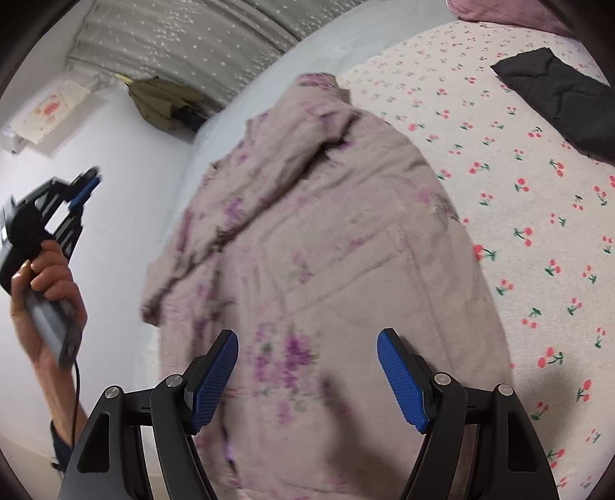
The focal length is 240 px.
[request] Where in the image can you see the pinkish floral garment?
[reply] <326, 238>
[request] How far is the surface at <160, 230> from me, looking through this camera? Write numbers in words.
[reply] One thousand five hundred sixty-eight millimetres
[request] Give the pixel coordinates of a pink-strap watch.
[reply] No pink-strap watch in this image
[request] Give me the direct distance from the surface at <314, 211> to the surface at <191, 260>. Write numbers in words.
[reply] Three hundred eleven millimetres
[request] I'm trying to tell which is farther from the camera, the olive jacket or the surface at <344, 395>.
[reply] The olive jacket
